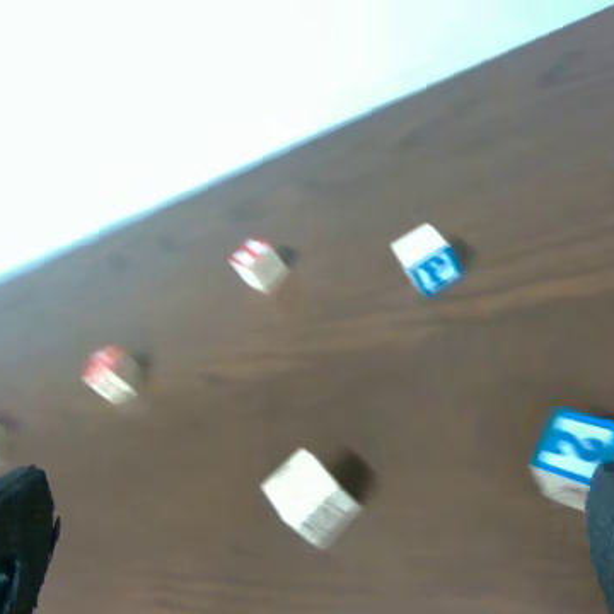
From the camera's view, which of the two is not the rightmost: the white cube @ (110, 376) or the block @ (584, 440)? the white cube
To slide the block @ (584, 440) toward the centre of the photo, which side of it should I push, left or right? right
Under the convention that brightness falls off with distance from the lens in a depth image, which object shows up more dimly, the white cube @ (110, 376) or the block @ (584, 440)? the white cube
